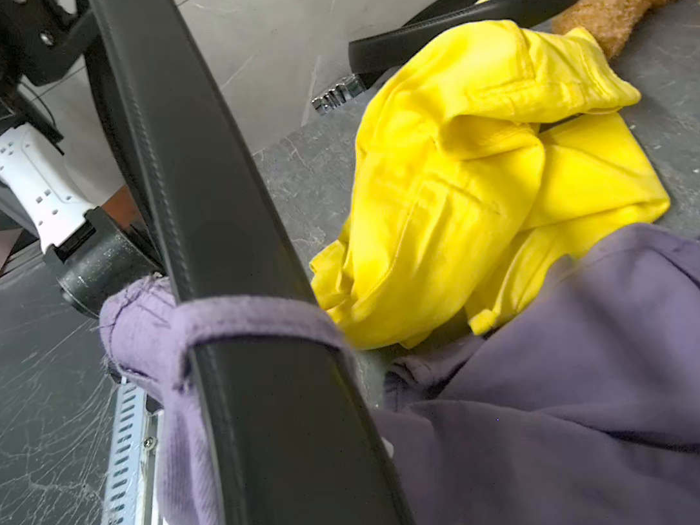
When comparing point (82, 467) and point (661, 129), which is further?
point (82, 467)

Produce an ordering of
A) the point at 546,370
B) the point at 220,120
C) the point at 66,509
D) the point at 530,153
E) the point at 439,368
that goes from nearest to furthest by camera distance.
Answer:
the point at 220,120, the point at 546,370, the point at 439,368, the point at 530,153, the point at 66,509

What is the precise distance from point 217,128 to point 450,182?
28.2 centimetres

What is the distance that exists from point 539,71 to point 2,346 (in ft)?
2.467

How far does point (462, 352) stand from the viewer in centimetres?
31.1

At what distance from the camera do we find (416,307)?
1.041 feet

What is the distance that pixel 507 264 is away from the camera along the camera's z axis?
350 mm

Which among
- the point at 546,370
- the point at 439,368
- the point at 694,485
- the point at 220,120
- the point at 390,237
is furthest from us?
the point at 390,237

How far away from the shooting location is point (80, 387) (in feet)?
1.657

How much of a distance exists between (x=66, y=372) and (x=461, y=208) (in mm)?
506

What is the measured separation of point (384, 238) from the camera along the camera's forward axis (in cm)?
32.9

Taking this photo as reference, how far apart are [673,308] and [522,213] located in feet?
0.415

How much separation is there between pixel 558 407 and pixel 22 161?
1.379 ft

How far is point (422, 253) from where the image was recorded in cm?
32.8

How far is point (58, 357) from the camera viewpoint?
556 millimetres

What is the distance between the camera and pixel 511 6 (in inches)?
16.81

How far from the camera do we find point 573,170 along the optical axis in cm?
38.1

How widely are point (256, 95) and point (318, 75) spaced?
3.88 inches

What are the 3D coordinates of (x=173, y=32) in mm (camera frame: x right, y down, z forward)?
(-59, -71, 151)

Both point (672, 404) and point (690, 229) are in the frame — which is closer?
point (672, 404)

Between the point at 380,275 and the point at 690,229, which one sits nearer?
the point at 380,275

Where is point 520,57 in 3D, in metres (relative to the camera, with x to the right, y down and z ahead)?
(0.136, -0.151, 0.358)

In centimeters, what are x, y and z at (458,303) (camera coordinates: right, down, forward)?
(8.2, 3.0, 32.5)
